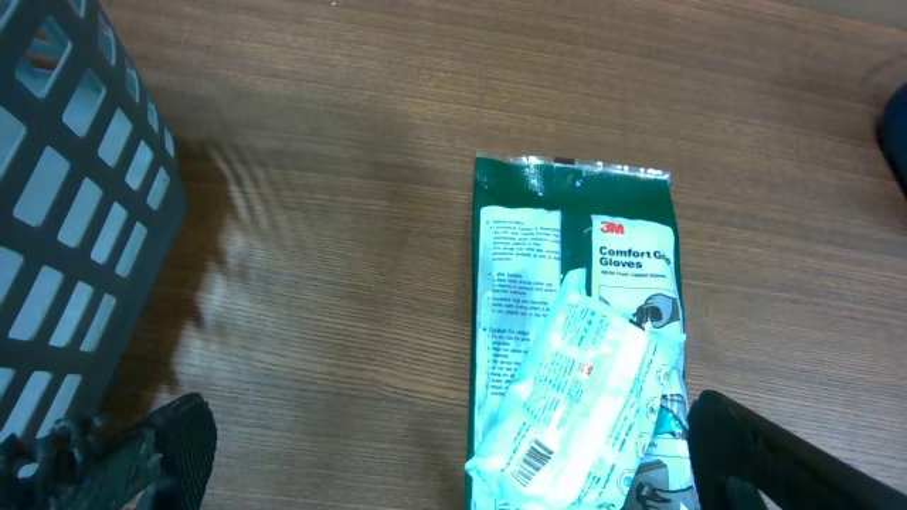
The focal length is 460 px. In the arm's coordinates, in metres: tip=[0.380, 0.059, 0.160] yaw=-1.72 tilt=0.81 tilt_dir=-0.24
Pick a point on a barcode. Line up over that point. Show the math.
Barcode: pixel (536, 455)
Where the gripper would land: (423, 422)
Error right in the image ~ 0.055 m
Error up in the image ~ -0.015 m
Image right, in the arm's axes = (cos(yaw), sin(yaw)) = (cos(-1.72), sin(-1.72)) = (-0.149, -0.989)
Image up, in the arm's axes = (-sin(yaw), cos(yaw)) = (0.989, -0.149)
Move = error right * image right + error up * image up = 0.055 * (-0.149, -0.989) + (-0.015) * (0.989, -0.149) = (-0.023, -0.052) m
New position = tip + move = (0.380, 0.059) + (-0.023, -0.052) = (0.357, 0.007) m
Distance to move = sqrt((-0.023)**2 + (-0.052)**2) = 0.057 m
Already lined up (within 0.02 m)? 0.057 >= 0.02, so no
